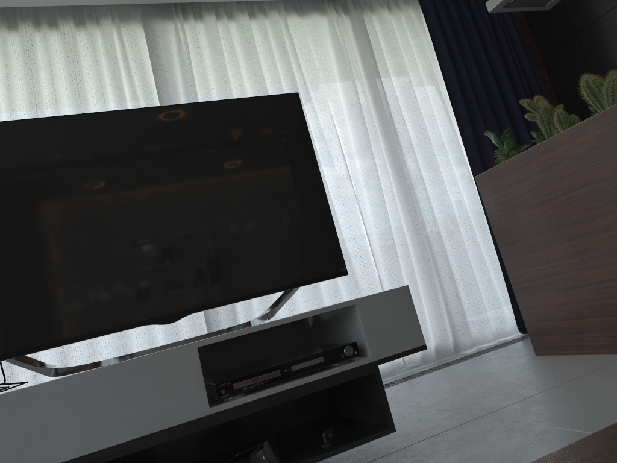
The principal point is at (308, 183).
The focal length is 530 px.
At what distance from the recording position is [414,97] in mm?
3811

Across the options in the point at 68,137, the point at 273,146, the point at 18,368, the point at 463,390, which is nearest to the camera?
the point at 68,137

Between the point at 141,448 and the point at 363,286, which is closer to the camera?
the point at 141,448

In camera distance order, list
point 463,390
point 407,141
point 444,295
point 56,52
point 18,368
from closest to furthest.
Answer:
1. point 463,390
2. point 18,368
3. point 56,52
4. point 444,295
5. point 407,141

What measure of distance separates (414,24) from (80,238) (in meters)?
3.16

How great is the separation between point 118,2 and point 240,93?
904 mm

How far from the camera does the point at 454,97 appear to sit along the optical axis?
3.92 m

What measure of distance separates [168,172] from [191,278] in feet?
1.18

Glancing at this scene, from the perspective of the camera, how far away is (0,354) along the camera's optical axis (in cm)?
145

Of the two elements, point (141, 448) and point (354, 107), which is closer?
point (141, 448)

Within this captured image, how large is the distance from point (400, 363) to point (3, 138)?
2505 millimetres

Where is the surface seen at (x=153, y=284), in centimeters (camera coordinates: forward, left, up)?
(163, 47, -31)

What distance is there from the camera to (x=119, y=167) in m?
1.71

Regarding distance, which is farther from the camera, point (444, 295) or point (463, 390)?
point (444, 295)

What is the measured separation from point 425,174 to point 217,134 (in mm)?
2209

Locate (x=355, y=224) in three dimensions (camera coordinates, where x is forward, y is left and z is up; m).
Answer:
(3.40, -0.30, -0.26)

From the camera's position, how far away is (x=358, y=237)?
3380 millimetres

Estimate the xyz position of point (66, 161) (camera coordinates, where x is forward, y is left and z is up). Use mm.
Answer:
(1660, 755, 71)

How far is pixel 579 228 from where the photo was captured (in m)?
2.33

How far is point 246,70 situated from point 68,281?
7.36ft

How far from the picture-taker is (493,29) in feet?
14.1

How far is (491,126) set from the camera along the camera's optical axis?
395 cm

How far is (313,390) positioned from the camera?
4.89ft
